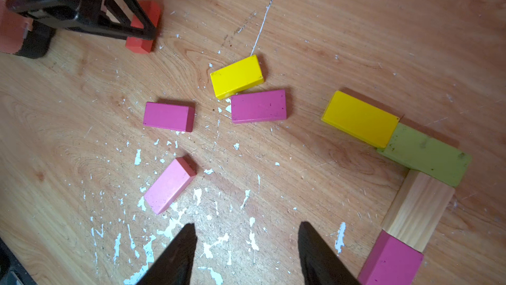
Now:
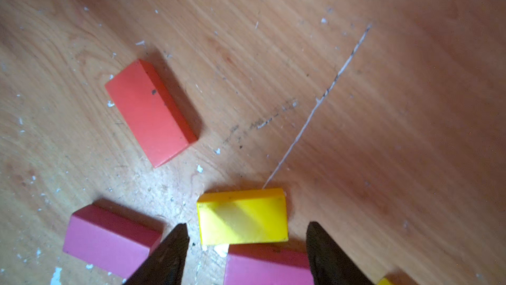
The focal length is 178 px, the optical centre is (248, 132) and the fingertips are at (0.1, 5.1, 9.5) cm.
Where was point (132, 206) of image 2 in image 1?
[176, 98]
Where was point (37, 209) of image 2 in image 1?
[126, 117]
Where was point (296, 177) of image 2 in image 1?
[264, 51]
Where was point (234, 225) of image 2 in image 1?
[231, 79]
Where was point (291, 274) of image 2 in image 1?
[269, 95]
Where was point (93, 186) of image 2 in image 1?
[155, 93]
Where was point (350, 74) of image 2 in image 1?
out of view
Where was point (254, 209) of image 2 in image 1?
[240, 67]
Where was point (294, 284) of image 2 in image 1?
[272, 101]
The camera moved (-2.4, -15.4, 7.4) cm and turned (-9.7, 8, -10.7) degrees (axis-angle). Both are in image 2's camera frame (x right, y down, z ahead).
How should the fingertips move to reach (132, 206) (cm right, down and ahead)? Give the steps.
Same point in image 1: (176, 98)
Lens distortion: small
With the camera's turn undone = (176, 98) rotated by (9.7, -8, 10.7) degrees = (152, 45)
Shift in y = 45 − 206 = -161 px
Pixels from centre = 45 − 132 = -87 px
Depth = (focal length × move down − pixels from centre × move ahead) / shift = (178 × (-15.4) − (-87) × 7.4) / (-161) = (-2741.2 − (-643.8)) / (-161) = -2097.4 / (-161) = 13.0 cm
Right of the camera ≈ -8.5 cm
Down from the camera ≈ 5.1 cm
Offset = (right, down, depth) − fingertips = (-8.5, 5.1, 13.0) − (0.1, 5.1, 9.5) = (-8.6, 0.0, 3.5) cm
Would the fingertips close on that exact spot? no
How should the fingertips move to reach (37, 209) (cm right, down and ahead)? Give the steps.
Same point in image 1: (126, 117)
Lens distortion: small
With the camera's turn undone = (126, 117) rotated by (9.7, -8, 10.7) degrees = (88, 53)
Shift in y = 53 − 209 = -156 px
Pixels from centre = 53 − 132 = -79 px
Depth = (focal length × move down − pixels from centre × move ahead) / shift = (178 × (-15.4) − (-79) × 7.4) / (-156) = (-2741.2 − (-584.6)) / (-156) = -2156.6 / (-156) = 13.8 cm
Right of the camera ≈ -16.4 cm
Down from the camera ≈ 5.6 cm
Offset = (right, down, depth) − fingertips = (-16.4, 5.6, 13.8) − (0.1, 5.1, 9.5) = (-16.5, 0.5, 4.3) cm
Would the fingertips close on that exact spot? no
